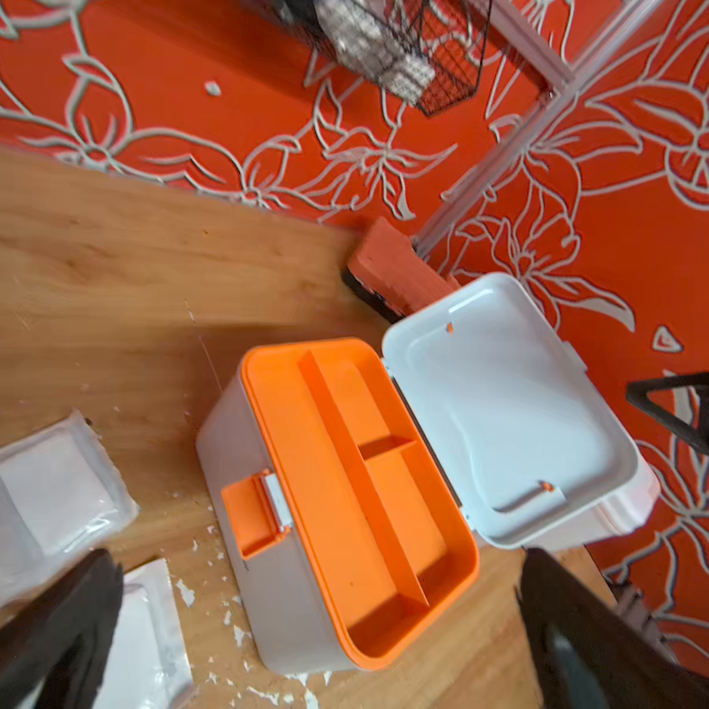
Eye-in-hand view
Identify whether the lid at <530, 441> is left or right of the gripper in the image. Right
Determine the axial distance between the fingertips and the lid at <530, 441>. About 23.9 cm
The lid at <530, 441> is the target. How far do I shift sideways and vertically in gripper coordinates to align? Right: 20.1 cm; down: 16.4 cm
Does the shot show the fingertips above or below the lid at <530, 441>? Below
